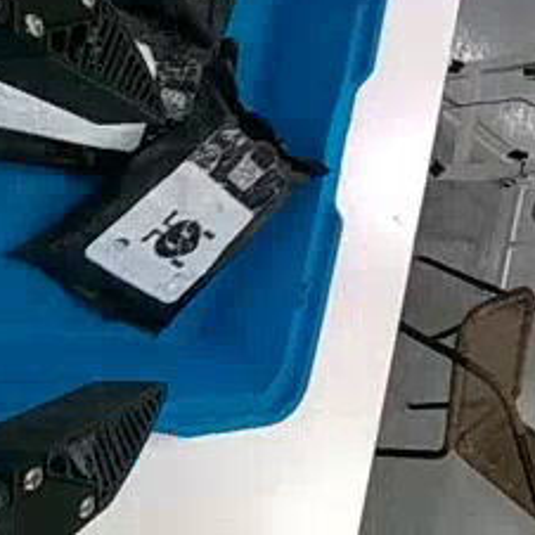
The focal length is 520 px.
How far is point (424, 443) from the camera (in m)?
1.99
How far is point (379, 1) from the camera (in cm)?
29.8
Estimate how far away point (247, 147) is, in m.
0.25
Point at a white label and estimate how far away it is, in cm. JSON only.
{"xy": [166, 242], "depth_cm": 25.0}
